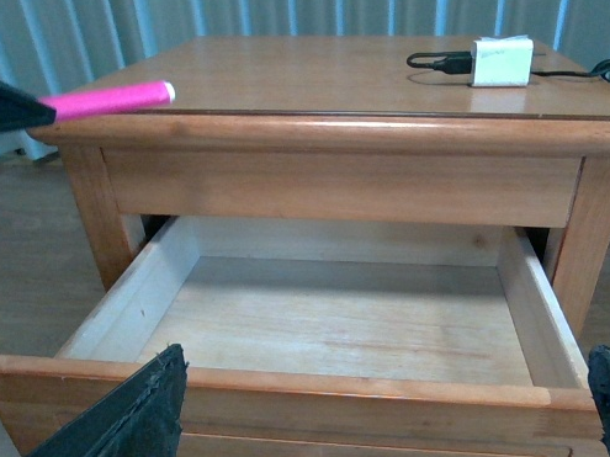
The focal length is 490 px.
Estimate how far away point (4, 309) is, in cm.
96.9
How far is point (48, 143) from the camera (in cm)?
39.0
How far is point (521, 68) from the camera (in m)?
0.41
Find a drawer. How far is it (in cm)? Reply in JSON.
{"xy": [399, 361], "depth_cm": 40.6}
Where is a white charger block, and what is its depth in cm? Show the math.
Position in the image: (503, 59)
Opposite edges: (473, 61), (530, 61)
Apparent span = 530 - 473 = 57 px
True span ~ 4.7 cm
Distance = focal length * true span / apparent span = 490 * 4.7 / 57 = 40.4 cm
